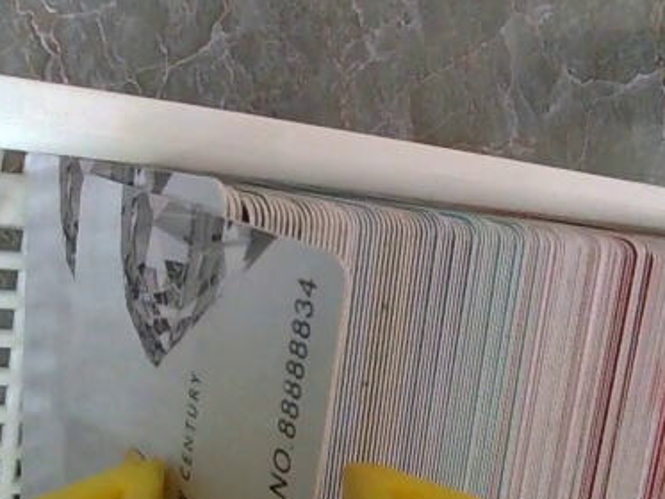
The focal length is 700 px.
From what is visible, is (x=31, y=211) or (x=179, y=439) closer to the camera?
(x=179, y=439)

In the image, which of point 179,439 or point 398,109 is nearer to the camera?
point 179,439

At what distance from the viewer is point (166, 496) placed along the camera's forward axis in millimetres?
86

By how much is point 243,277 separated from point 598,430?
8.2 cm

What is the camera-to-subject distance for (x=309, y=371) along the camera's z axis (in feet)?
0.242

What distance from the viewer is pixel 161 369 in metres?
0.088

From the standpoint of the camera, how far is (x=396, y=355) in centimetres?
10.1

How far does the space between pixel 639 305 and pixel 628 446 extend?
2.7 centimetres

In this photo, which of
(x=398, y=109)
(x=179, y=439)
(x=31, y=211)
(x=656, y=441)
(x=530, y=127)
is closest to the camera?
(x=179, y=439)

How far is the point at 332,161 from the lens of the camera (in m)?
0.112

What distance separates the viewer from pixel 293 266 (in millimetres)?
75

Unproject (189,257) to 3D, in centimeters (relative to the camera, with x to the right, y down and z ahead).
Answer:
(-1.7, 0.1, 8.4)

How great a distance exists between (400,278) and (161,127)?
3.9cm

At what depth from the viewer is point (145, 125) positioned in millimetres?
91

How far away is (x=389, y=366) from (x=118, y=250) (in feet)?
0.136

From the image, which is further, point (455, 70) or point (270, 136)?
point (455, 70)

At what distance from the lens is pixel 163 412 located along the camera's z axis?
3.46 inches

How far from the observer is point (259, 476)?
0.258 ft

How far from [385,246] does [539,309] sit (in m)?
0.033

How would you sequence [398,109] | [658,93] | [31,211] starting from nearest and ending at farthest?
[31,211], [398,109], [658,93]

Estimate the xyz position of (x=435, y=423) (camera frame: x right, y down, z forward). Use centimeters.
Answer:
(1.5, 2.6, 10.8)

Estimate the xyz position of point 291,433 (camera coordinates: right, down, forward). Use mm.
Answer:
(-5, 20, 76)
